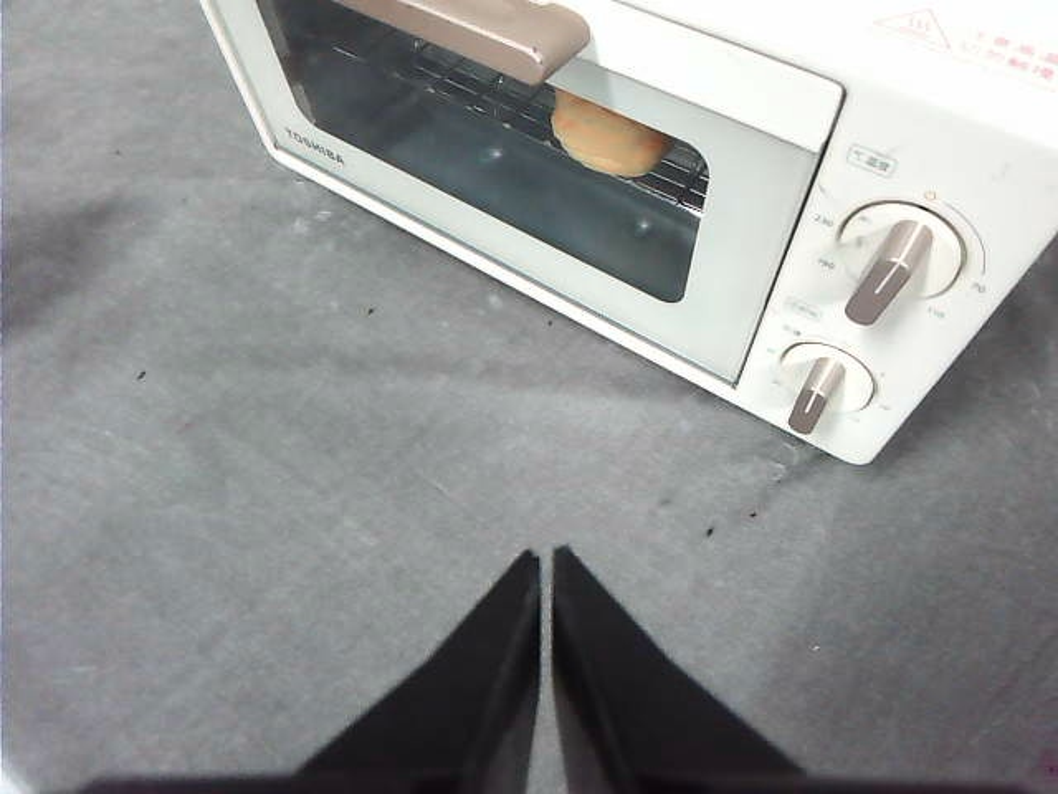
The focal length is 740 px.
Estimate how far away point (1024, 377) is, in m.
0.38
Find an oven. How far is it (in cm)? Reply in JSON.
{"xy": [926, 149], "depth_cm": 20.0}
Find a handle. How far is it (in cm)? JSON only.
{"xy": [488, 25], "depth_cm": 22.7}
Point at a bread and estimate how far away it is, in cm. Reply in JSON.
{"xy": [610, 136], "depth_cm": 31.5}
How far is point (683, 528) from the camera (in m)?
0.35
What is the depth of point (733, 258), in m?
0.28
